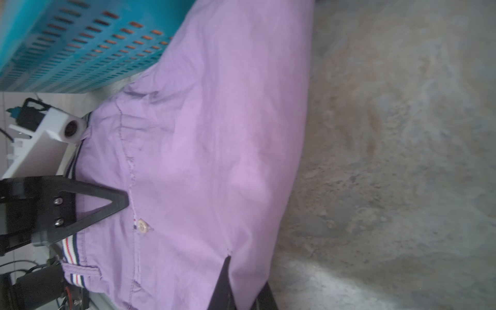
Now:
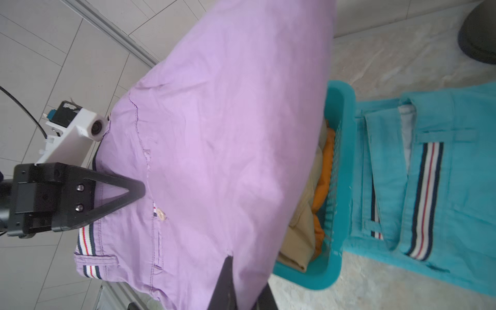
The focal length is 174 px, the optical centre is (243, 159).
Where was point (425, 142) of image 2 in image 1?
out of view
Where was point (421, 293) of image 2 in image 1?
[406, 47]
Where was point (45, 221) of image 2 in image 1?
moved
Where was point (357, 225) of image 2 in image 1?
out of view
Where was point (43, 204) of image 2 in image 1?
moved
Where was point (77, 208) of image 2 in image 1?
moved
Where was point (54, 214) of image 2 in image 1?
moved
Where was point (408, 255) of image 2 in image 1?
out of view
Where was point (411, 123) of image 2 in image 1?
out of view
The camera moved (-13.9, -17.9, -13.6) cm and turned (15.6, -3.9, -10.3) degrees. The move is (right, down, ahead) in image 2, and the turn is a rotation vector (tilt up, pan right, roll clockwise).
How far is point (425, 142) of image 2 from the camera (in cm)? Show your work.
Same point in image 1: out of view, so can't triangulate
Depth by eye ≈ 23.6 cm
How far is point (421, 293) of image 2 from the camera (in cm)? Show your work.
Same point in image 1: (406, 47)
Lens distortion: small, but non-square pixels can throw off triangulation
Depth by eye ≈ 23.1 cm
